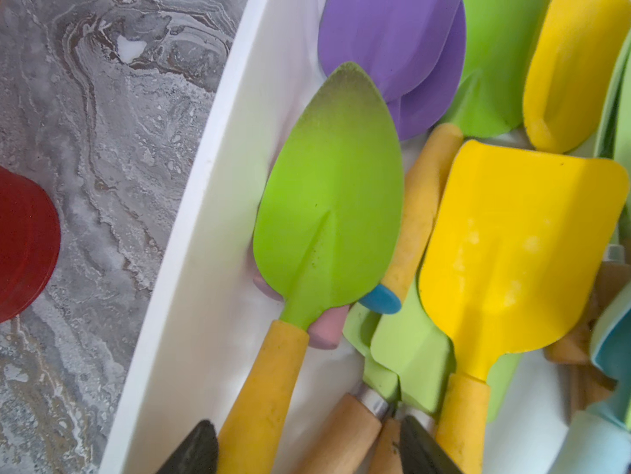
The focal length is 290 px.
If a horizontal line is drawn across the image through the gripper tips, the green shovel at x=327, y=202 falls above it.
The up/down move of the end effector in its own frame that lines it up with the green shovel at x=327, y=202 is 5.6 centimeters up.
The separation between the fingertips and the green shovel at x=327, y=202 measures 7.8 centimeters.
